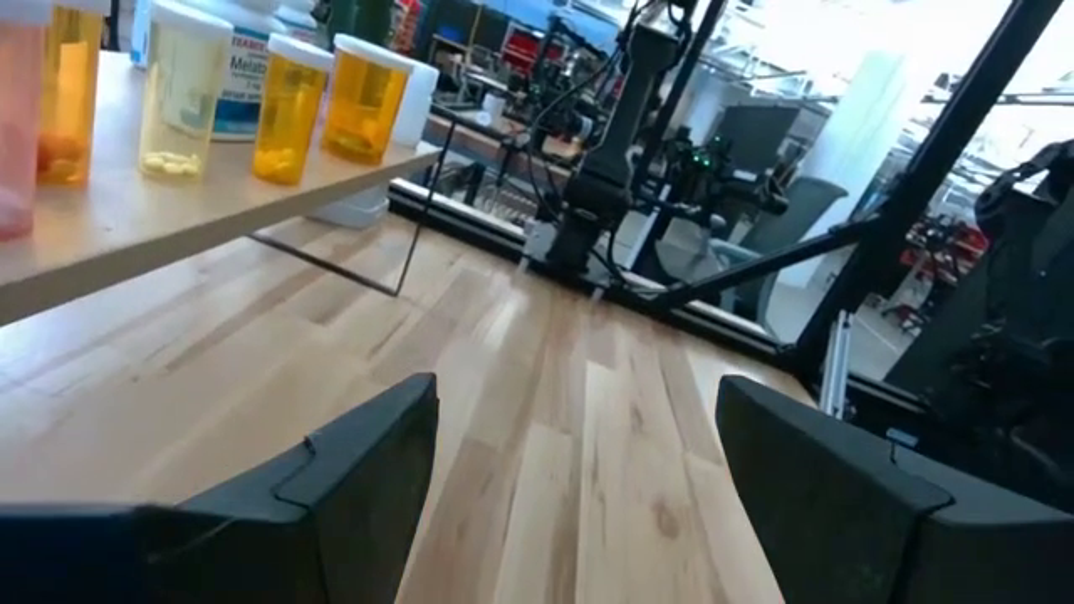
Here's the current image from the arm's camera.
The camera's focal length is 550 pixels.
Prompt: how long one of the orange bottles is? A rough figure will do.
Response: 6 centimetres

Prompt: How far does the camera sit from the orange bottles? A rough figure will do.
Response: 24 centimetres

